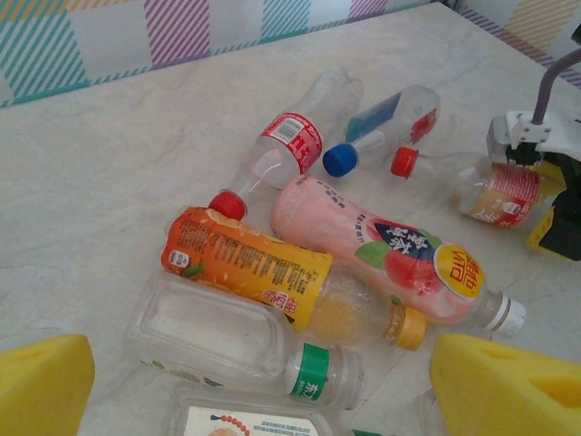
Considering only the image's vertical axis, the way the bottle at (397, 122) lies from the red cap at (226, 202) is up.
The sideways direction that takes the gripper away from the red cap at (226, 202) is right.
Horizontal move in the image needed to bring the red cap at (226, 202) to the bottle: right.
